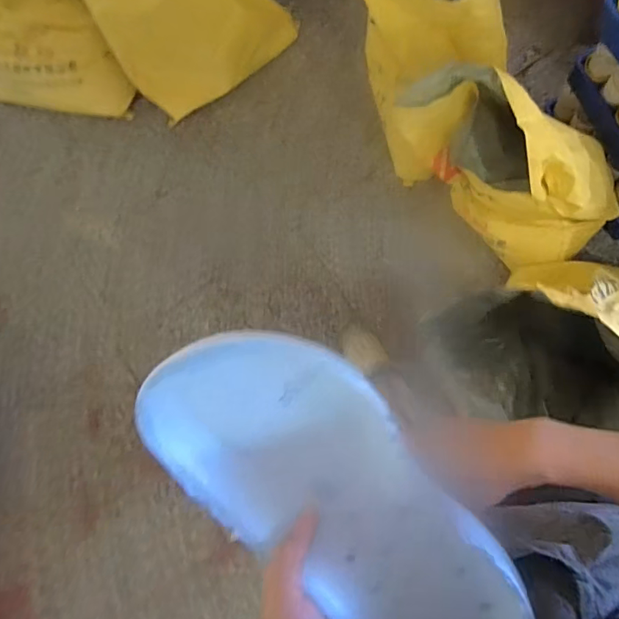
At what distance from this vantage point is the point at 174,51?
126.8 cm

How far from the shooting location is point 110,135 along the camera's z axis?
1511mm

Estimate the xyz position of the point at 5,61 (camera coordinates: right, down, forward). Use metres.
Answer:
(-0.842, -0.707, 1.402)

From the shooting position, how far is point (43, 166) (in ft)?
5.167

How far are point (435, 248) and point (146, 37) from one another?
941mm

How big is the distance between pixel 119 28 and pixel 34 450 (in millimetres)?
1170

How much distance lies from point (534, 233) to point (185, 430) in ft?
3.104

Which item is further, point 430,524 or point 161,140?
point 161,140

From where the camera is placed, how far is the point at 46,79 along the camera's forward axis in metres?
1.437

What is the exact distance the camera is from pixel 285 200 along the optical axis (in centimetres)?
134.0

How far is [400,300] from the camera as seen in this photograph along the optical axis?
1254mm

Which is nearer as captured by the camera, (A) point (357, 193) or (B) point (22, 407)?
(A) point (357, 193)

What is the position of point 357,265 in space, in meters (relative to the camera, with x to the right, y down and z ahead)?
(0.135, -0.125, 1.290)

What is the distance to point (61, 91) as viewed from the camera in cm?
146.0

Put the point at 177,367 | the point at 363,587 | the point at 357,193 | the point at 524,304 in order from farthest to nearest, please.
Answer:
1. the point at 357,193
2. the point at 524,304
3. the point at 363,587
4. the point at 177,367

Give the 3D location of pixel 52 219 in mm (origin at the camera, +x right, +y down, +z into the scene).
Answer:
(-752, -283, 1542)

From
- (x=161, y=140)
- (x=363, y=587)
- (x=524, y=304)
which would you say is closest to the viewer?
(x=363, y=587)

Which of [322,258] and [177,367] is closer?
[177,367]

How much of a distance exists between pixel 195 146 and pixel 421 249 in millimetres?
734

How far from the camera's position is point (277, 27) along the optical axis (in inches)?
51.14

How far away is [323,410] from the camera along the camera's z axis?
35.5 cm

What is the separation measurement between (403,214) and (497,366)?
1.873ft

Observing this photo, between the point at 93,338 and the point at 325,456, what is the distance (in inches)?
49.82
